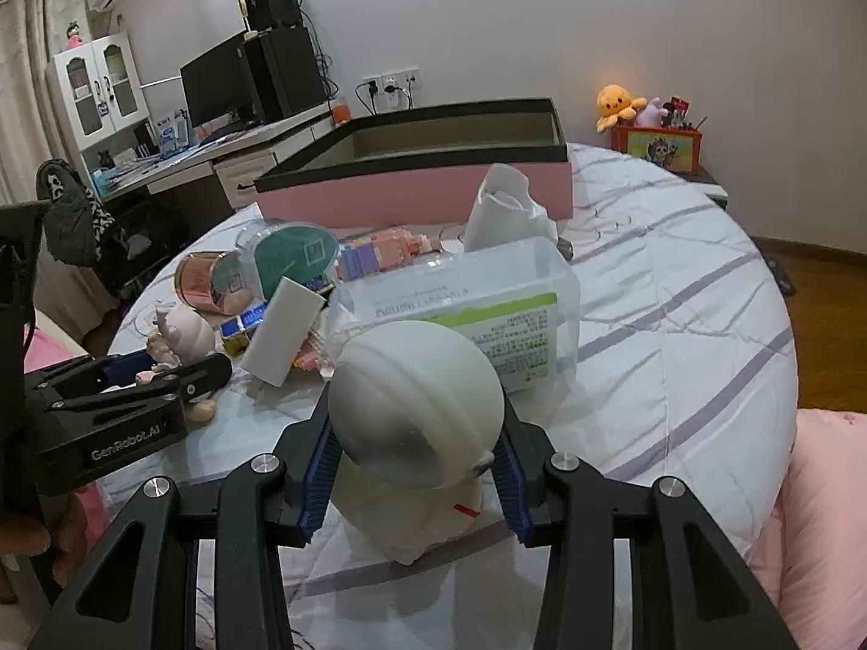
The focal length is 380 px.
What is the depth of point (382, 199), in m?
0.293
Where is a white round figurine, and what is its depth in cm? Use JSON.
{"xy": [413, 394], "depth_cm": 8.0}
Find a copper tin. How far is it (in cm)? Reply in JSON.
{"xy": [207, 278], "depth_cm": 22.6}
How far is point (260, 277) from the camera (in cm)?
22.7
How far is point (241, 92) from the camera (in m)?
1.382
